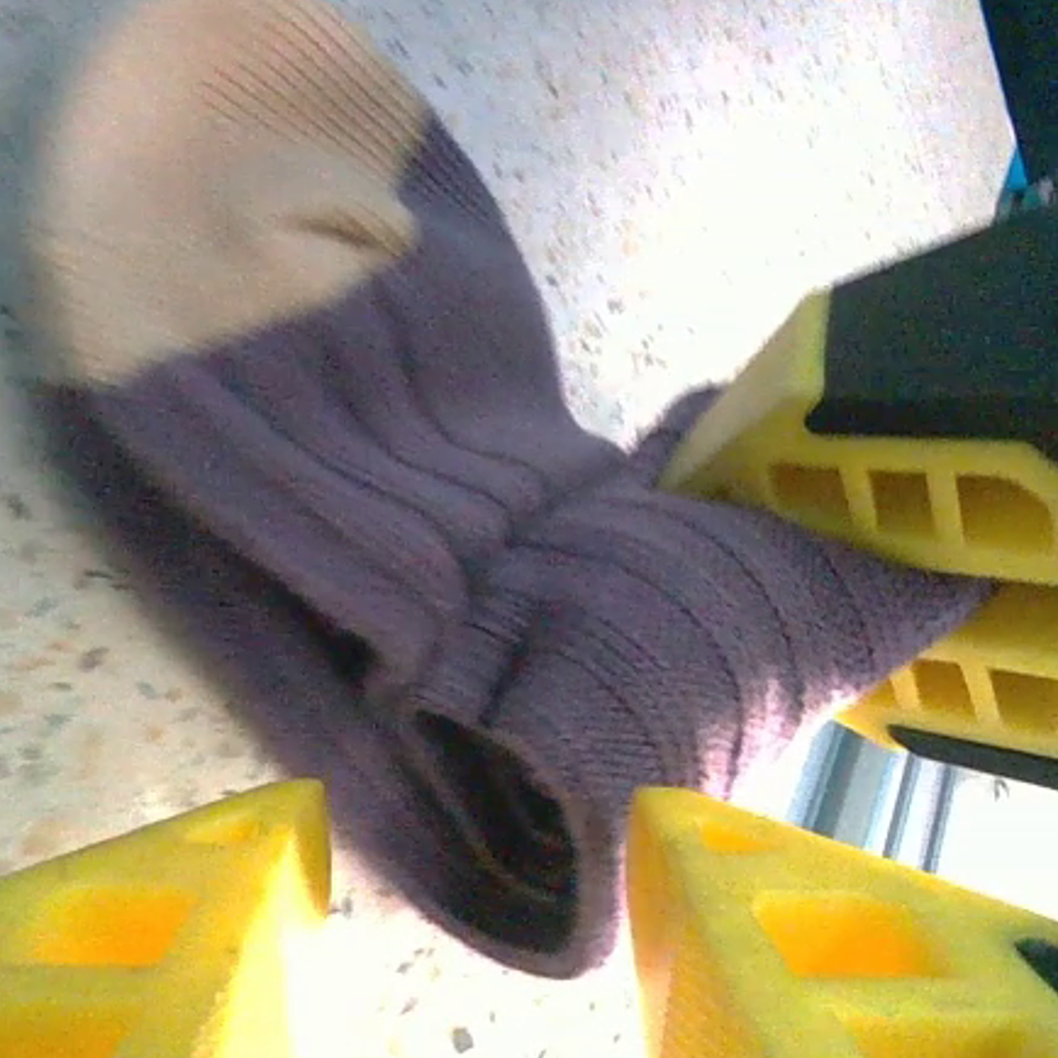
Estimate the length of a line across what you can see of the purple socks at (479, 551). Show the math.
Real size: about 10.6 cm
Edges: (37, 160), (737, 779)
Apparent size = sqrt((737 - 37)^2 + (779 - 160)^2) = 934 px
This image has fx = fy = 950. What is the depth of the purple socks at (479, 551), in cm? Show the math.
Distance from the camera = focal length * real size / apparent size = 950 * 10.6 / 934 = 10.8 cm
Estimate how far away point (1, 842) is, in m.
0.095
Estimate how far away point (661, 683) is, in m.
0.103
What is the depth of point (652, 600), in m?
0.109
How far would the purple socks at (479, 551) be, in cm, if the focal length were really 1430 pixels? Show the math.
Distance from the camera = focal length * real size / apparent size = 1430 * 10.6 / 934 = 16.2 cm
